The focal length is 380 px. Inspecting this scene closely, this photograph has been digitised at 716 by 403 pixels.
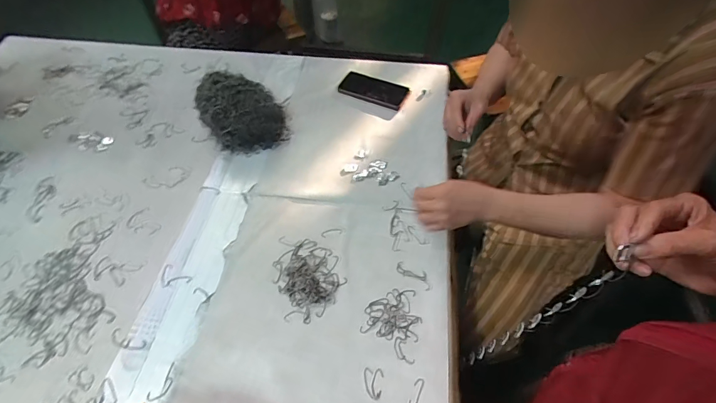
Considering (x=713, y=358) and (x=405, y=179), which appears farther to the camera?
(x=405, y=179)

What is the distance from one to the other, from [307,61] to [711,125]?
0.80 metres

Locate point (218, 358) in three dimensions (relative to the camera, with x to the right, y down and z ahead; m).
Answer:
(-0.209, 0.235, 0.575)

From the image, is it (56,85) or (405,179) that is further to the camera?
(56,85)

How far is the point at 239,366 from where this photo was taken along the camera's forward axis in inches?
22.40

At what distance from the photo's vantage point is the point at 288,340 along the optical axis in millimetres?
590

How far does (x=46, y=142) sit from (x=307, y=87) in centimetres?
58.3

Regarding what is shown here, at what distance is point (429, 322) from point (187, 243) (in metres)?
0.44

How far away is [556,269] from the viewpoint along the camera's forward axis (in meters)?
0.78

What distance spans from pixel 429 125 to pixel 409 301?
0.40 metres

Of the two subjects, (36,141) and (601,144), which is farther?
(36,141)

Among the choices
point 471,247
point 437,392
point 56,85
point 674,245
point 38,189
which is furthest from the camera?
point 471,247

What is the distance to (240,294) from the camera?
0.63 metres

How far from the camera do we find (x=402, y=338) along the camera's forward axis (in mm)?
585

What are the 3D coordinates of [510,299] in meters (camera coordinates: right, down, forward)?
(0.309, 0.197, 0.776)

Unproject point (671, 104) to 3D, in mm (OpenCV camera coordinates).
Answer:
(408, -126, 500)

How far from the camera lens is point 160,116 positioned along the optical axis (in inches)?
34.26

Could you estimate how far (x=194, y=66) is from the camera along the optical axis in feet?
3.15

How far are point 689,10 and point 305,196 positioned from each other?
0.82 m

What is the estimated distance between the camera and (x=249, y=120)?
0.76 m

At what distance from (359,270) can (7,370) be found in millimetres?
544

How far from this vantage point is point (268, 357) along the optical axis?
578 millimetres

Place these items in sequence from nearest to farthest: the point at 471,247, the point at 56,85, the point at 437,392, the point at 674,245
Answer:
the point at 674,245 → the point at 437,392 → the point at 56,85 → the point at 471,247
